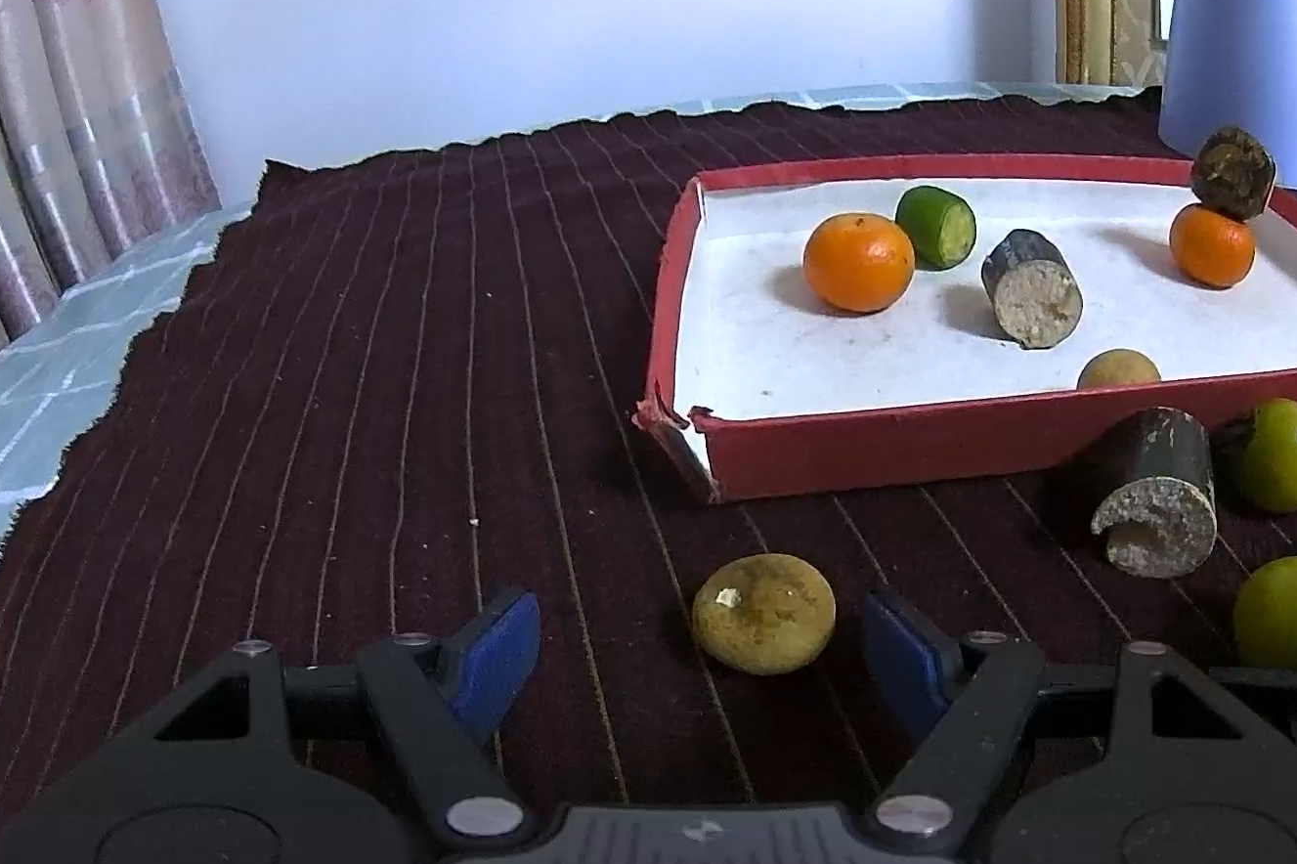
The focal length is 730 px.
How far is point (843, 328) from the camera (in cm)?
26.4
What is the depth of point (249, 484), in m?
0.229
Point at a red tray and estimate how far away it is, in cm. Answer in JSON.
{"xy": [1002, 432], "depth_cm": 17.9}
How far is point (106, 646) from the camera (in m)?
0.168
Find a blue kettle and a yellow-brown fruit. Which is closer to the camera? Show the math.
Blue kettle: at (1266, 29), depth ≈ 33.1 cm
Yellow-brown fruit: at (762, 615), depth ≈ 14.7 cm
Comparison: 14.7 < 33.1
Closer to the camera: yellow-brown fruit
